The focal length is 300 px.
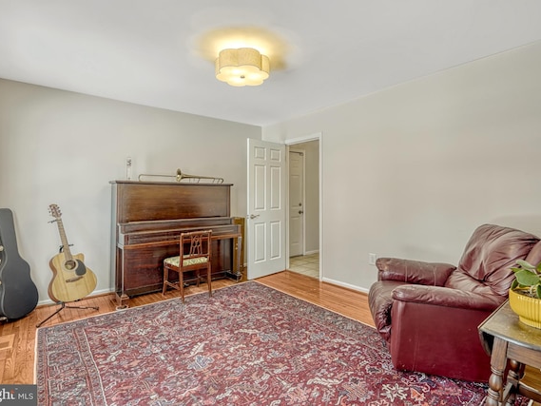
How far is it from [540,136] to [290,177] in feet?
12.6

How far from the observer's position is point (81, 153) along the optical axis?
11.3 ft

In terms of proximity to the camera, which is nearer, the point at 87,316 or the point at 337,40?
the point at 337,40

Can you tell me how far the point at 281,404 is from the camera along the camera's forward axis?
167 cm

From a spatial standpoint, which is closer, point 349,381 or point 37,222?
point 349,381

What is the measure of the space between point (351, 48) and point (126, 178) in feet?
9.63

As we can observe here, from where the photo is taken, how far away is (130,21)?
2013 mm

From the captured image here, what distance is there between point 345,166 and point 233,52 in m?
2.06

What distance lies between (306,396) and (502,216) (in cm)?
214

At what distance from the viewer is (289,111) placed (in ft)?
13.8

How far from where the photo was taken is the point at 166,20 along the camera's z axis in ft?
6.57

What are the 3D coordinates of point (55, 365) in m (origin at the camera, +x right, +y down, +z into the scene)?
(-1.47, 1.11, 2.06)

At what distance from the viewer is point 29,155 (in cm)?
316

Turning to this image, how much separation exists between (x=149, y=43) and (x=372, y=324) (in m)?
2.98

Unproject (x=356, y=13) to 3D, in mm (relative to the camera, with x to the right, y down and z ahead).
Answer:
(556, -1225, 1912)

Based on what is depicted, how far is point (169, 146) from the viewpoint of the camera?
4101 millimetres

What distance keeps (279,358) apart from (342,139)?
2680 mm

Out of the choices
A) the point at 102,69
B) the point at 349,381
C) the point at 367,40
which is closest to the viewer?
the point at 349,381

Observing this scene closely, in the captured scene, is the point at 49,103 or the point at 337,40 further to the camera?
the point at 49,103

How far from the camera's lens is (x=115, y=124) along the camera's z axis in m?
3.66

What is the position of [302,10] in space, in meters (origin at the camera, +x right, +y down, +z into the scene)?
(0.21, -1.22, 1.88)

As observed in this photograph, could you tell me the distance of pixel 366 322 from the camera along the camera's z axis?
2687mm

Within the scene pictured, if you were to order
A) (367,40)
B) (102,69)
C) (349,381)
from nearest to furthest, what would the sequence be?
1. (349,381)
2. (367,40)
3. (102,69)
